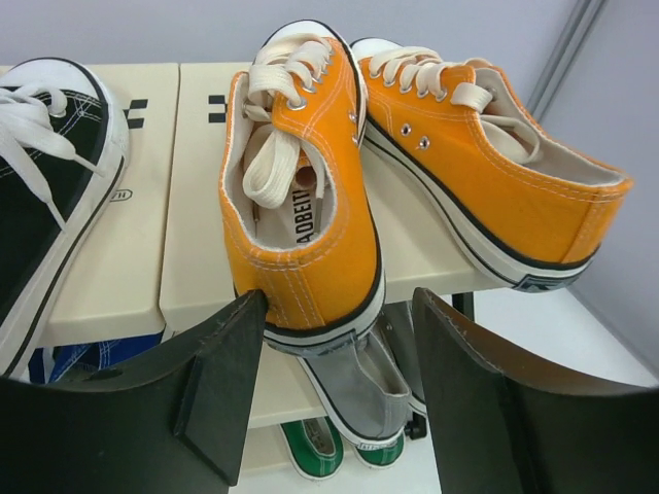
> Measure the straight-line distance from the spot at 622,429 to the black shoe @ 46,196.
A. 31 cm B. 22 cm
B. 22 cm
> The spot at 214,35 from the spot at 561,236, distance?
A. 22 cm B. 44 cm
B. 44 cm
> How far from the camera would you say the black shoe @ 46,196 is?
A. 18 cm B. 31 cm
A. 18 cm
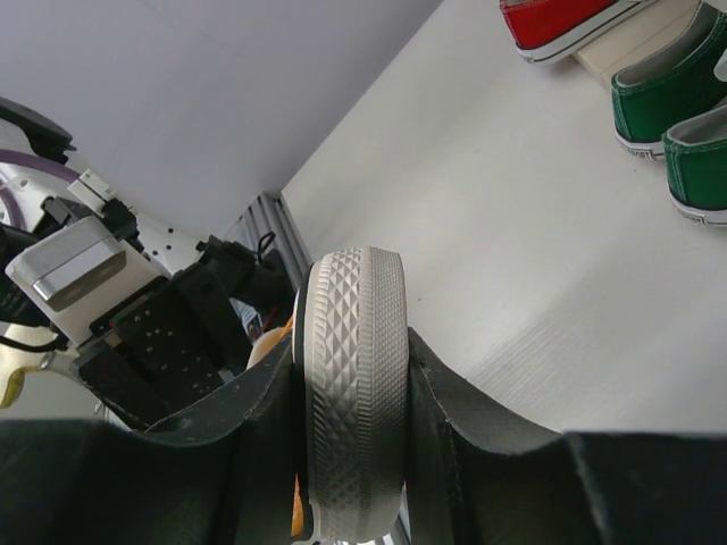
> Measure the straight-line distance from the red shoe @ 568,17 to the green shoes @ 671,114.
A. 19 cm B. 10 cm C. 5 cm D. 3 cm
A. 19 cm
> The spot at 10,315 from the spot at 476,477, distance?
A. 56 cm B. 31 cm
B. 31 cm
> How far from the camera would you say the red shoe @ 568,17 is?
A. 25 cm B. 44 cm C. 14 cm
B. 44 cm
